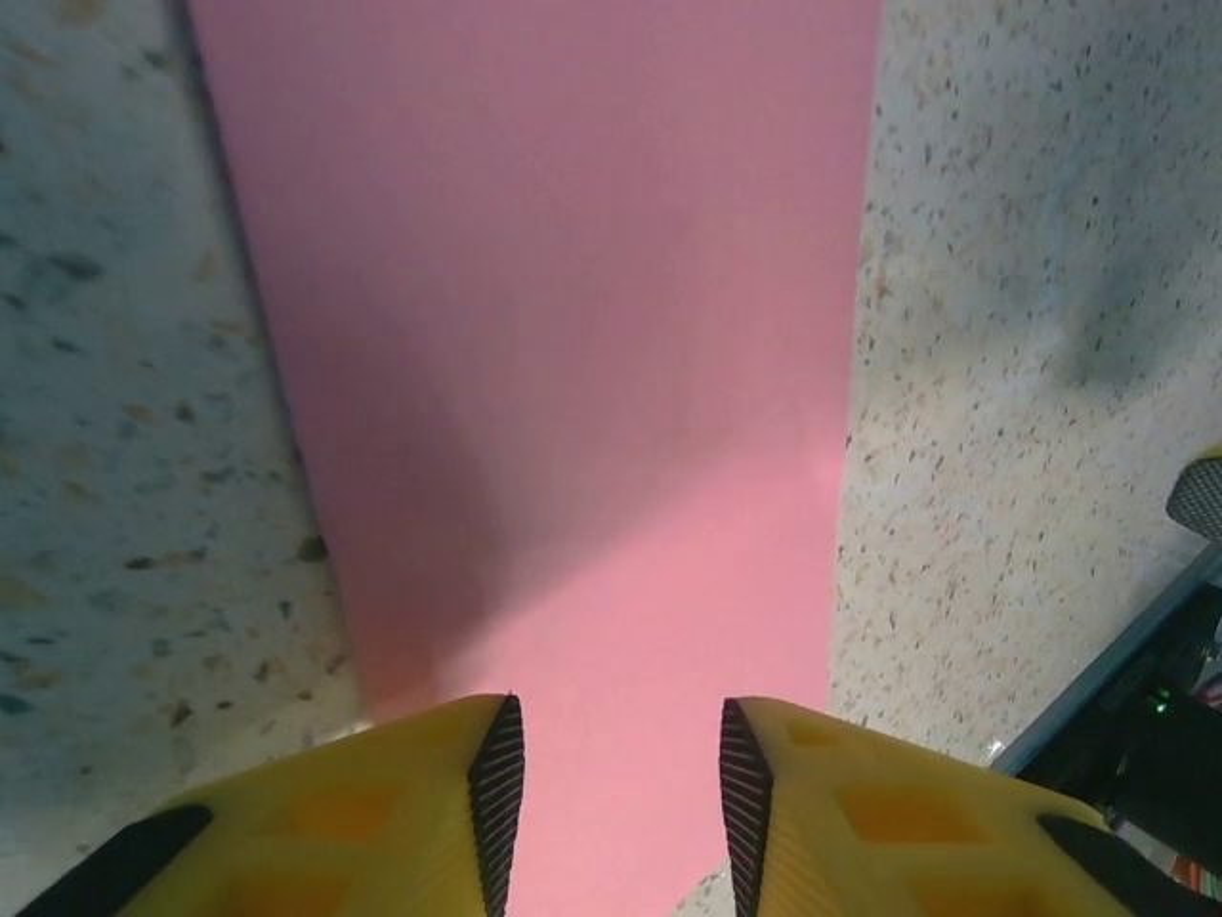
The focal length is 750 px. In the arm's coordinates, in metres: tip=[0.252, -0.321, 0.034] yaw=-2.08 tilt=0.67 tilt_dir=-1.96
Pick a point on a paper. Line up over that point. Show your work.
Paper: at (554, 287)
Spot straight below the gripper: (525, 642)
Offset right in the picture ≈ 0.007 m
Offset up in the picture ≈ 0.051 m
Picture right, in the arm's axes = (cos(yaw), sin(yaw)) = (cos(-2.08), sin(-2.08)) = (-0.487, -0.873)
Picture up, in the arm's axes = (-sin(yaw), cos(yaw)) = (0.873, -0.487)
Move = offset right × picture right + offset up × picture up = 0.007 × (-0.487, -0.873) + 0.051 × (0.873, -0.487) = (0.041, -0.031) m
Goal = tip + move = (0.252, -0.321) + (0.041, -0.031) = (0.293, -0.352) m
Length of the move = √(0.041² + (-0.031)²) = 0.051 m
Lined up to begin with (within 0.02 m)? 0.051 ≥ 0.02, so no
